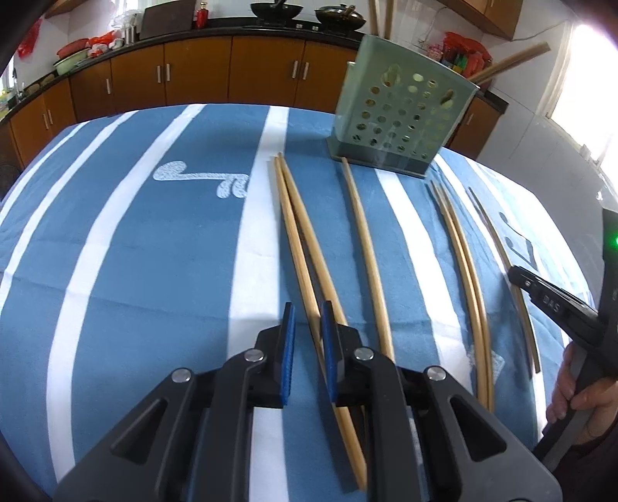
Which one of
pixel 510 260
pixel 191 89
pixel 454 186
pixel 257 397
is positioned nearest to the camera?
pixel 257 397

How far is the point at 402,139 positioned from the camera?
0.723 feet

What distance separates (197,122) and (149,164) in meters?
0.102

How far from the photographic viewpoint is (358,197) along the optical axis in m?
0.199

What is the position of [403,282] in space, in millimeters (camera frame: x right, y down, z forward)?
(68, 22, 160)

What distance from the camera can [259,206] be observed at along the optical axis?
0.583 feet

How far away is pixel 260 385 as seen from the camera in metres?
0.065

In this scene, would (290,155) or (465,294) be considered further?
(290,155)

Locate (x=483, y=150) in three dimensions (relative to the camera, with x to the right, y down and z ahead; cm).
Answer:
(142.1, -82.9, 140.0)

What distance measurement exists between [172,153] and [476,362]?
0.331 meters

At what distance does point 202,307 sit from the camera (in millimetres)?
122

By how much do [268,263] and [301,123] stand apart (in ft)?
0.744

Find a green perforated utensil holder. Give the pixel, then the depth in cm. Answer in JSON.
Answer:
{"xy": [398, 116], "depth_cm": 19.8}

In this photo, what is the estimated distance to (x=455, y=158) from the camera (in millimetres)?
357

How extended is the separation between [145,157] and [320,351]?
0.815 feet

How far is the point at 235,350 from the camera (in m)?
0.112

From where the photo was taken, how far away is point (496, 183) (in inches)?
14.11

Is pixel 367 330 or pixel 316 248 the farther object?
pixel 316 248
